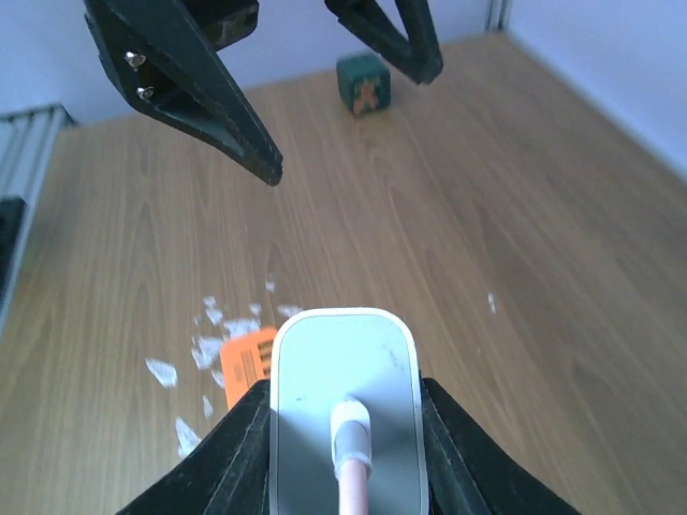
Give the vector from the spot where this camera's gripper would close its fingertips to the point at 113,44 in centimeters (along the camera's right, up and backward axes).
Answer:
(-8.1, 10.8, -4.9)

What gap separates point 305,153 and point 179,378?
0.980ft

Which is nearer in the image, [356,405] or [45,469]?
[356,405]

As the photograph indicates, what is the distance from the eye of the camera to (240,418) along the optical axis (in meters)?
0.070

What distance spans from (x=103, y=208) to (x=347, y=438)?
20.28 inches

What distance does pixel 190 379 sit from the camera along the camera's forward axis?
346 mm

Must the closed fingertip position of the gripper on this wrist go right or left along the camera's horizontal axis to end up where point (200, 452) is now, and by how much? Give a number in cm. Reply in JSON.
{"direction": "left", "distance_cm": 2.1}

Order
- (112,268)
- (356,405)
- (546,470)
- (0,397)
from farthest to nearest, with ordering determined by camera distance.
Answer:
(112,268), (0,397), (546,470), (356,405)

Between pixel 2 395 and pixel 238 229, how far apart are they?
0.249 meters

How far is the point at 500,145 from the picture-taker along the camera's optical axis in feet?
1.629

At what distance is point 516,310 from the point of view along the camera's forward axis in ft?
1.180

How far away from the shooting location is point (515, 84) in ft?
1.885

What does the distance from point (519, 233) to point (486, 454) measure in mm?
386

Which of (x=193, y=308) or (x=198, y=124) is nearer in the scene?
(x=198, y=124)

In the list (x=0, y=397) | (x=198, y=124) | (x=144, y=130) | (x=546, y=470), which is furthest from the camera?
(x=144, y=130)

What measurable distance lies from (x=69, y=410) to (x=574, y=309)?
1.406ft

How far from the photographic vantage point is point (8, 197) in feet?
1.657

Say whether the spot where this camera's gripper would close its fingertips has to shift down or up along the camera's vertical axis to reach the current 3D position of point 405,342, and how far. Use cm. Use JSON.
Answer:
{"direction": "up", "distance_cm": 1.7}

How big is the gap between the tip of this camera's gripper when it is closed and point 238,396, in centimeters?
22.9

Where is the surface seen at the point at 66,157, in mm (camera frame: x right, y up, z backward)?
(-377, 138, -561)

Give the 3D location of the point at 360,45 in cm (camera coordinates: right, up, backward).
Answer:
(2.4, 34.7, -67.9)

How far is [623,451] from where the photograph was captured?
0.285 meters

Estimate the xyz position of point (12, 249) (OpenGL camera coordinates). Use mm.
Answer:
(-363, 11, -453)

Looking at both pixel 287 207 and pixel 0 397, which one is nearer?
pixel 0 397

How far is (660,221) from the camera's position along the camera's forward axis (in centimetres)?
40.6

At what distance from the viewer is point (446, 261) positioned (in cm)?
39.9

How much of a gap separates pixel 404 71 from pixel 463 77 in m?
0.460
